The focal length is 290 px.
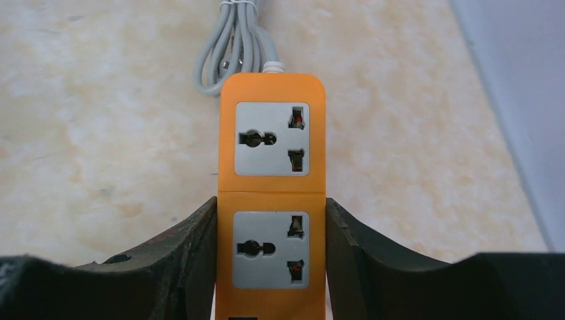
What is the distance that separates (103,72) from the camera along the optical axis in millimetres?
254

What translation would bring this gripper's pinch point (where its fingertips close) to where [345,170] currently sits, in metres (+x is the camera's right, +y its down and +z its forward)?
(0.072, -0.011, 0.163)

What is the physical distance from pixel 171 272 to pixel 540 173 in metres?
0.480

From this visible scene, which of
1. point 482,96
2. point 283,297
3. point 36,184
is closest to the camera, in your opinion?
point 283,297

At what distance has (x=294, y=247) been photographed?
0.127 metres

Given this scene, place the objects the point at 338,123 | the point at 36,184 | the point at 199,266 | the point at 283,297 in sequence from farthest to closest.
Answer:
the point at 338,123 → the point at 36,184 → the point at 283,297 → the point at 199,266

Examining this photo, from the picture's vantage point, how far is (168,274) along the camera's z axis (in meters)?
0.071

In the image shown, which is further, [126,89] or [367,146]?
[367,146]

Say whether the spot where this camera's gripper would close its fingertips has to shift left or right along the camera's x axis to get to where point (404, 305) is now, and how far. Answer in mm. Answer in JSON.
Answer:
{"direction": "right", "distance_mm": 28}

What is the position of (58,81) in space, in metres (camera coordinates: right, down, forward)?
(-0.193, -0.069, 0.246)

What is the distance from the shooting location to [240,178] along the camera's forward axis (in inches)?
5.07

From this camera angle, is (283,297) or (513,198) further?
(513,198)

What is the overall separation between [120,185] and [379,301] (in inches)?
9.98

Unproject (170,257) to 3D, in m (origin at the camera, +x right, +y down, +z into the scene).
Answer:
(-0.029, 0.024, 0.073)

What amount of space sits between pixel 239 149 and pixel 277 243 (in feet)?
0.147

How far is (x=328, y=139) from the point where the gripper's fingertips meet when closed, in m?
0.173

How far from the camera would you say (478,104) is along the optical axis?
361 millimetres

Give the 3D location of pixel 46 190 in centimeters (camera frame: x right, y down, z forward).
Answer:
(-20.0, 2.4, 24.2)

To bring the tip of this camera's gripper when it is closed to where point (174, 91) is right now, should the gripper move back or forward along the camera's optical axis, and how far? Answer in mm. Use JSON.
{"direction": "forward", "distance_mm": 120}

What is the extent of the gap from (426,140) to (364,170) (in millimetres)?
90

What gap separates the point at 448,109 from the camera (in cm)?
34.9

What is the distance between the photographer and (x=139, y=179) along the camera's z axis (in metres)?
0.260

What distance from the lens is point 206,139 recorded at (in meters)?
0.276

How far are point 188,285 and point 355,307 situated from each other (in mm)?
50

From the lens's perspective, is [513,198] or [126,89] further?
[513,198]

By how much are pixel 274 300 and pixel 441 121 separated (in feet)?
1.028

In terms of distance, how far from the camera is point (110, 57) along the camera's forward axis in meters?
0.256
